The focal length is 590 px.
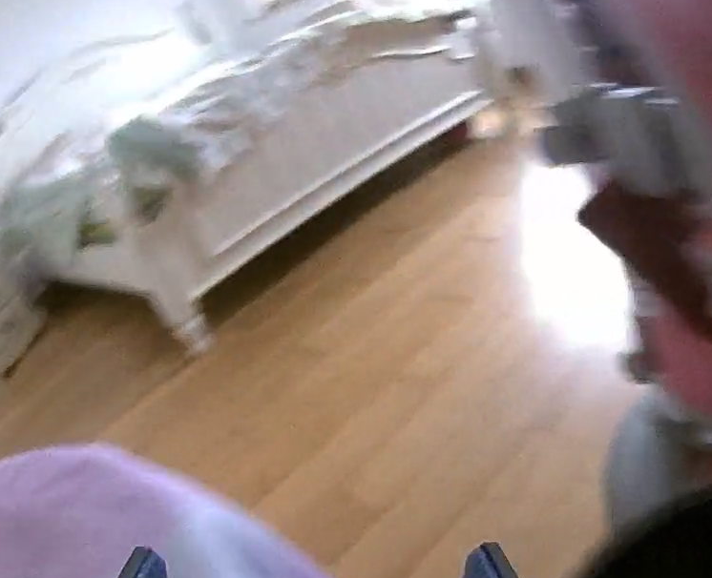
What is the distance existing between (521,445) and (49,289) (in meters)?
2.852

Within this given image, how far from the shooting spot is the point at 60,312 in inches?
114.00

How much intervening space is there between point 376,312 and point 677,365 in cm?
115.0

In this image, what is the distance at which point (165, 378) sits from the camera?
1763 millimetres

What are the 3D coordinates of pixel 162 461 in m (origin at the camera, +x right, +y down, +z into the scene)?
(-0.485, 0.421, 1.382)

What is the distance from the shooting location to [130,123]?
1664 mm

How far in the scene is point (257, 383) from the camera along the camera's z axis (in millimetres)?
1531

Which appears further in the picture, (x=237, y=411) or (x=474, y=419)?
(x=237, y=411)

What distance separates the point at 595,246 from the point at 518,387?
0.599 m

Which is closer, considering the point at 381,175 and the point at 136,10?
the point at 381,175

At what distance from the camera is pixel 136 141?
1.622 m

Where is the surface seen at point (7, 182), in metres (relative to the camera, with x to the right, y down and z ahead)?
(-2.064, -0.750, 3.121)

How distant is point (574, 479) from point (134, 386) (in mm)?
1392

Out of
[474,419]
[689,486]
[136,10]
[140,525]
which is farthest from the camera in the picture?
[136,10]

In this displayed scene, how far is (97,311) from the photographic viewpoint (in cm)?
258.6

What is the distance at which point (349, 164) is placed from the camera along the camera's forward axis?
7.081 ft

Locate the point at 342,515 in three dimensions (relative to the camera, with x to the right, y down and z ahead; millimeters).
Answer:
(-23, 412, 1027)

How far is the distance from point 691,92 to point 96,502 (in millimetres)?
465

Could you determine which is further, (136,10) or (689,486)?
(136,10)

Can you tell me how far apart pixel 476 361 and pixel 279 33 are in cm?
365.2

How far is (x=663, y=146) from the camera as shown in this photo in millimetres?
426

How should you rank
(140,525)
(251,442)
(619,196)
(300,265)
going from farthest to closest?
(300,265)
(251,442)
(619,196)
(140,525)

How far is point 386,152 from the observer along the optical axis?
90.01 inches
